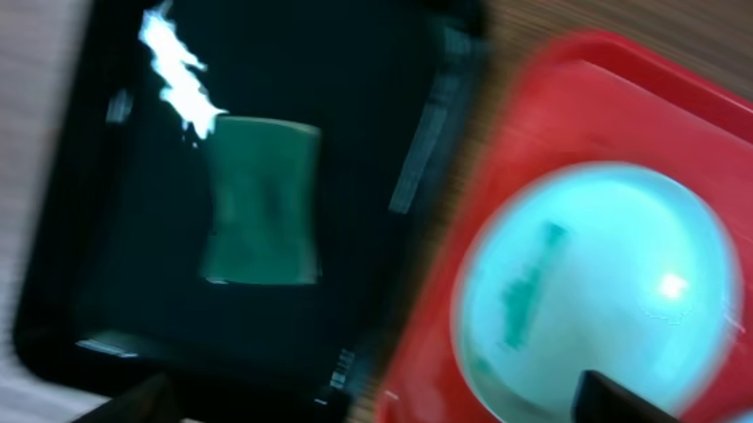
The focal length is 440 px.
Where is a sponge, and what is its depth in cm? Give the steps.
Location: (262, 201)
Endpoints: (258, 284), (263, 118)
Span in pixels = √((263 − 258)² + (284 − 118)²) = 166 px
Actual span ≈ 9.8 cm
Distance = focal length × actual span ÷ span in pixels = 440 × 9.8 ÷ 166 = 26.0 cm
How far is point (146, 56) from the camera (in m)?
0.24
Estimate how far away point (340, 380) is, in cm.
28.6
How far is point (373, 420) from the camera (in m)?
0.29
